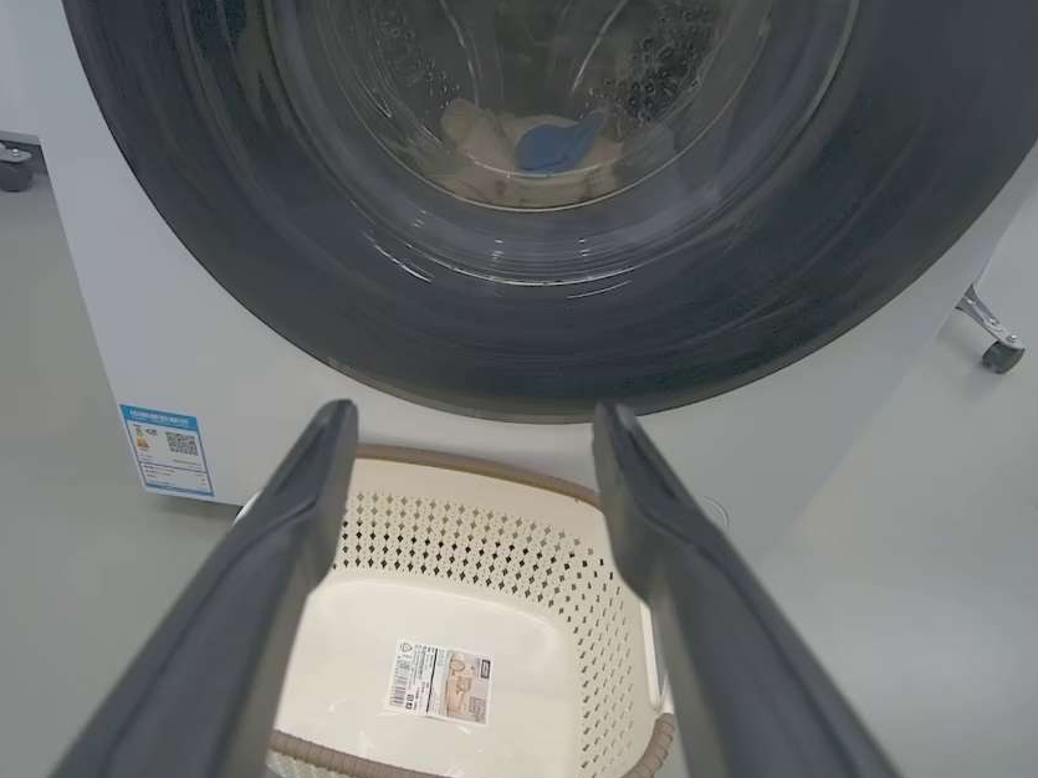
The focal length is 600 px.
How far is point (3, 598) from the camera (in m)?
0.52
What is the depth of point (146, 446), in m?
0.54
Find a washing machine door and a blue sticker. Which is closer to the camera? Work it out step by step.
Washing machine door: pixel (923, 210), depth ≈ 31.9 cm
Blue sticker: pixel (167, 449), depth ≈ 53.9 cm
Compare the depths: 31.9 < 53.9
Closer: washing machine door
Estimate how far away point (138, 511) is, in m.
0.60
